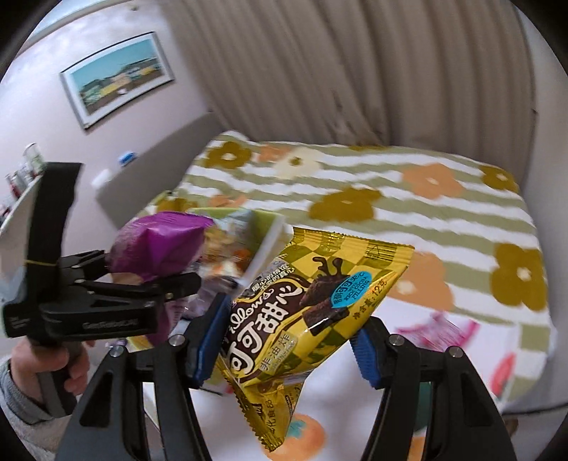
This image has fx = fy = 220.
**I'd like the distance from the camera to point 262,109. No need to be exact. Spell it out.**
one thousand two hundred sixty-one millimetres

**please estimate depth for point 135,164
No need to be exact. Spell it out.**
nine hundred ninety-three millimetres

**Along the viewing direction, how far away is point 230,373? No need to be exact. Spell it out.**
eighty-seven millimetres

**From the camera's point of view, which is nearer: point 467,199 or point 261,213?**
point 261,213

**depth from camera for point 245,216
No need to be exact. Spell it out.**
three hundred sixty-four millimetres

